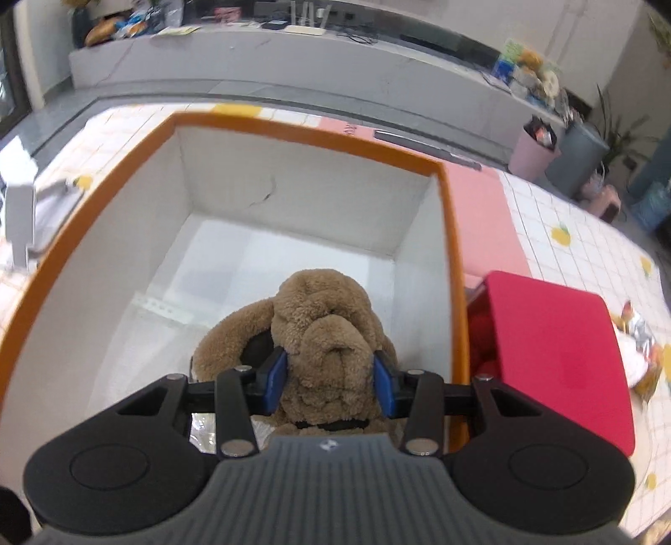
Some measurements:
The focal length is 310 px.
Distance of the spot at pixel (x=240, y=55) from the lens, in cm? Round it. Don't use digits. -> one hundred twenty-two centimetres
Work out whether the spot at pixel (x=511, y=66) or the spot at pixel (x=497, y=319) is the more distant one. -> the spot at pixel (x=511, y=66)
Please report the distance between the lens and the spot at pixel (x=189, y=270). [cm] Round it. Don't use digits. -> twenty-five centimetres
Work out how far the spot at pixel (x=487, y=152) is from the camera's viewpoint. [cm] Round it. Don't use digits. -> one hundred thirty-two centimetres
Which sits further from the lens, the spot at pixel (x=190, y=185) or the spot at pixel (x=298, y=27)? -> the spot at pixel (x=298, y=27)
